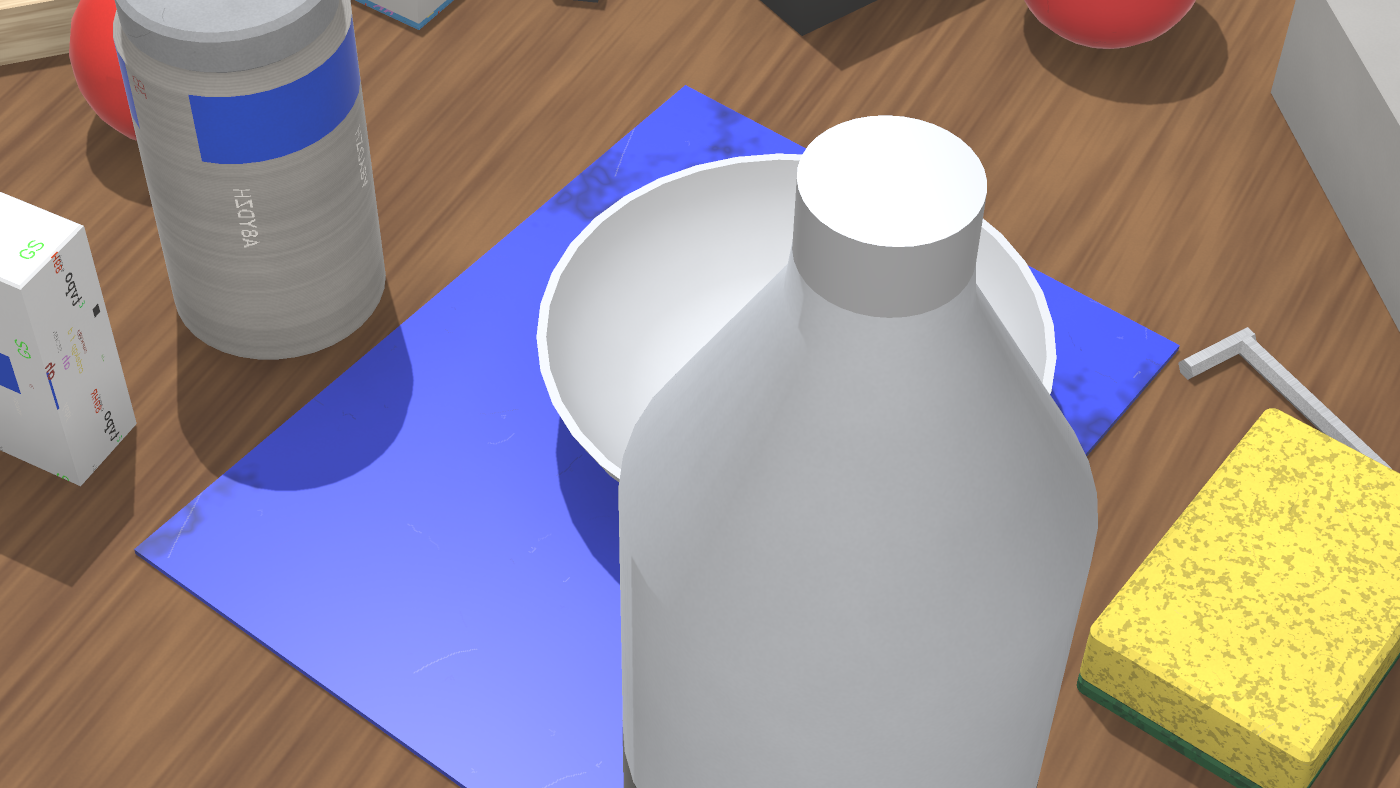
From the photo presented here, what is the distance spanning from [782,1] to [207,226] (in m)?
0.26

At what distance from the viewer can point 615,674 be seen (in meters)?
0.66

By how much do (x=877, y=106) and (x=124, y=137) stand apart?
10.79 inches

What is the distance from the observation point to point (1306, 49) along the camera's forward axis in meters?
0.80

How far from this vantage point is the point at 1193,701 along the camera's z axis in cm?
63.0

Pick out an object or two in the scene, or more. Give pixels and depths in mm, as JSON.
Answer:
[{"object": "bottle", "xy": [854, 507], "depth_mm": 374}]

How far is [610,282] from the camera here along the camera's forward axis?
2.416ft

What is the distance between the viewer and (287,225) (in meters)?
0.69

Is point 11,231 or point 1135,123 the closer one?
point 11,231

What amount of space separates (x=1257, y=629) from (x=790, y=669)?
0.964 feet

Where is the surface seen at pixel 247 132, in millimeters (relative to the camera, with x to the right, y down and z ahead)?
(-133, -77, 663)

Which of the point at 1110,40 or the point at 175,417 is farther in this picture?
the point at 1110,40

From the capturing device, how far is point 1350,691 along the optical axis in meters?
0.63

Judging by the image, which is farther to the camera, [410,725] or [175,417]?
[175,417]

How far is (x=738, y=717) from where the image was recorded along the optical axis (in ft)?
1.32

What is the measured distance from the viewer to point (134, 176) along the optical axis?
0.80m

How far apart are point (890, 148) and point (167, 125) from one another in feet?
1.19

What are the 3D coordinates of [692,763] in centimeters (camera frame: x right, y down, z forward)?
(-0.1, 7.0, 42.5)
